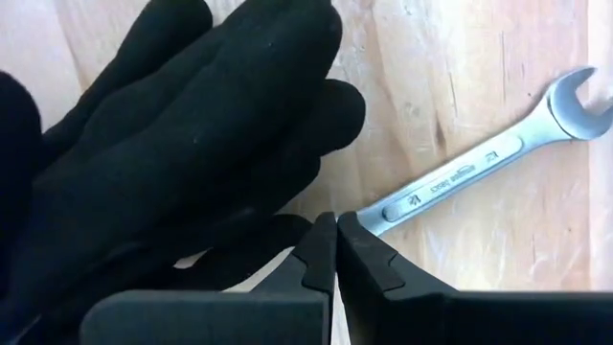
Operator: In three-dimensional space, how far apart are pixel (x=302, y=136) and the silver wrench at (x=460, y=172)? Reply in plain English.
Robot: The straight-line distance between pixel (x=302, y=136) and the silver wrench at (x=460, y=172) is 6.5 cm.
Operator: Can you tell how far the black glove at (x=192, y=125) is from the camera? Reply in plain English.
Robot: Seen from the camera, the black glove at (x=192, y=125) lies at a depth of 6.4 cm.
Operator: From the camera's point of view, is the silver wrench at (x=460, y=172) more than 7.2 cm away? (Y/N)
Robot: Y.
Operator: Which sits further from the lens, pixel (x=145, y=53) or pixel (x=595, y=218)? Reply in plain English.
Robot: Measured from the camera, the farther of pixel (x=595, y=218) and pixel (x=145, y=53) is pixel (x=595, y=218).
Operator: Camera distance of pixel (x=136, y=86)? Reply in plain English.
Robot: The range from the camera to pixel (x=136, y=86) is 7.2 cm.
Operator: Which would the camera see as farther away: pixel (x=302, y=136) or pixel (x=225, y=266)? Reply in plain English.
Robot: From the camera's viewpoint, the farther of pixel (x=302, y=136) and pixel (x=225, y=266) is pixel (x=225, y=266).
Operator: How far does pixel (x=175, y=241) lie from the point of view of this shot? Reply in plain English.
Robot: The camera sees pixel (x=175, y=241) at a depth of 8.5 cm.
